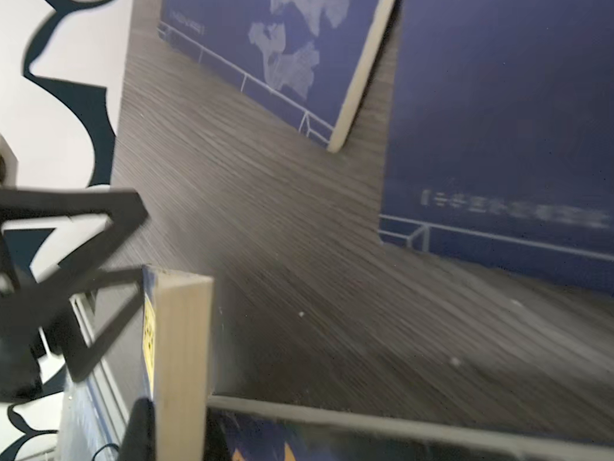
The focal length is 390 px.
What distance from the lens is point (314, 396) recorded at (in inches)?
7.77

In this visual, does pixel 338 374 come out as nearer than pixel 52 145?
Yes

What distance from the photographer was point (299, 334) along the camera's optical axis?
0.665ft

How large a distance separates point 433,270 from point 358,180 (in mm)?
44

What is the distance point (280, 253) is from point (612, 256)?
0.123 m

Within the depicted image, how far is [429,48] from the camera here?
14.3 centimetres

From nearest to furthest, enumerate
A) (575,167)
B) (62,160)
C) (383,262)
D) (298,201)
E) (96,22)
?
(575,167)
(383,262)
(298,201)
(96,22)
(62,160)

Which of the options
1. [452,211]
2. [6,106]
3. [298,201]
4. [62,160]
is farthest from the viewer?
[62,160]

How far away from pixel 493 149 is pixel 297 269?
0.097 metres

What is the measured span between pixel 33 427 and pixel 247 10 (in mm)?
641

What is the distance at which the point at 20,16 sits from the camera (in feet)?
1.007

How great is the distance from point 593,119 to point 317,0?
10.2 cm

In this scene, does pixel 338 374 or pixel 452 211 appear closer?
pixel 452 211

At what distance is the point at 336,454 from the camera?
16.4 centimetres

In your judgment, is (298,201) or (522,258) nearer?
(522,258)

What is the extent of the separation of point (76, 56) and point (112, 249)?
31.6 cm

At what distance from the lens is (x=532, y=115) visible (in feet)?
0.419

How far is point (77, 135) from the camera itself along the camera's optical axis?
1.281 ft

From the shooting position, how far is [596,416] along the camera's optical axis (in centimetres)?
13.3

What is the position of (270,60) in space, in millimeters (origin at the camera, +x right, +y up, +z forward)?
(-19, 78, 193)

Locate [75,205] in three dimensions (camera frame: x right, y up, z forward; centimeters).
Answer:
(-9.7, 0.9, 14.7)

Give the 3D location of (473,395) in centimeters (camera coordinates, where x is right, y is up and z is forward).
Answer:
(5.1, -5.0, 15.2)

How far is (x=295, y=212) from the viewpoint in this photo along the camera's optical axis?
0.657 feet
